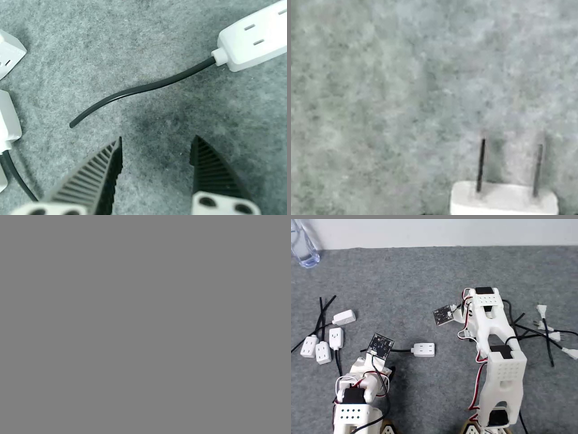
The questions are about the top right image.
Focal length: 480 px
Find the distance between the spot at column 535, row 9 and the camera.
11.6 centimeters, roughly.
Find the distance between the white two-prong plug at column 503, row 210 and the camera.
12.3 centimeters, roughly.
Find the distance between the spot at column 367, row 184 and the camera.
14.0 centimeters, roughly.
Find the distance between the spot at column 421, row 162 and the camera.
13.5 centimeters, roughly.
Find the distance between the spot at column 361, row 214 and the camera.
14.4 centimeters, roughly.
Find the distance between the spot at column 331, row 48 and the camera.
12.8 centimeters, roughly.
